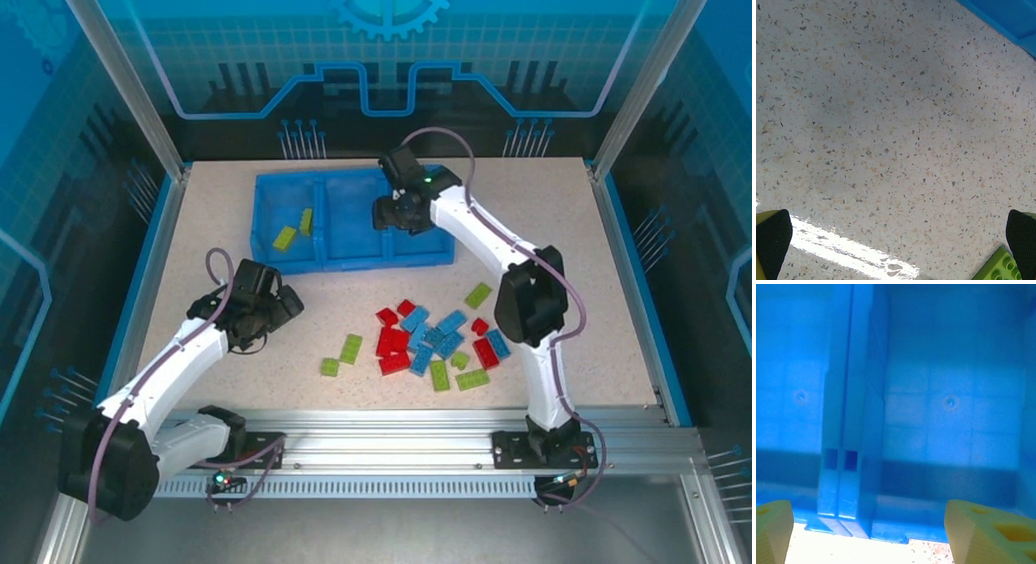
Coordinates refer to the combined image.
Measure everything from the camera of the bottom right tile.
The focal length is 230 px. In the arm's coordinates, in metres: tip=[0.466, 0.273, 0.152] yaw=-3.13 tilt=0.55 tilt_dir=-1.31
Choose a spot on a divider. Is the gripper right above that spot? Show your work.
Divider: pixel (849, 401)
Spot straight below the gripper: (887, 471)
Offset right in the image ≈ -0.014 m
Offset up in the image ≈ 0.051 m
Image right, in the arm's axes = (cos(yaw), sin(yaw)) = (cos(-3.13), sin(-3.13)) = (-1.000, -0.012)
Image up, in the arm's axes = (-sin(yaw), cos(yaw)) = (0.012, -1.000)
Move = offset right * image right + offset up * image up = -0.014 * (-1.000, -0.012) + 0.051 * (0.012, -1.000) = (0.015, -0.051) m
New position = tip + move = (0.466, 0.273) + (0.015, -0.051) = (0.481, 0.222) m
Distance to move = sqrt(0.015^2 + (-0.051)^2) = 0.053 m
Lined up (within 0.02 m)? 0.053 >= 0.02, so no
